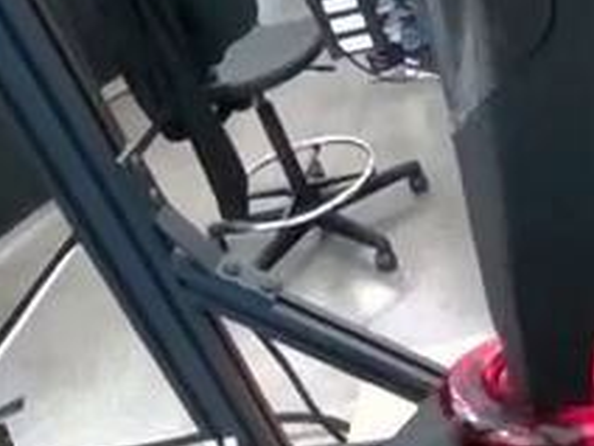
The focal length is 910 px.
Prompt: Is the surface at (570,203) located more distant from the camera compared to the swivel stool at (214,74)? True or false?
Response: False.

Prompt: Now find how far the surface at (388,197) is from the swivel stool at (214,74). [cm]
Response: 63 centimetres.

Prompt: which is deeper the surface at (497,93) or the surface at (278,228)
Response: The surface at (278,228).

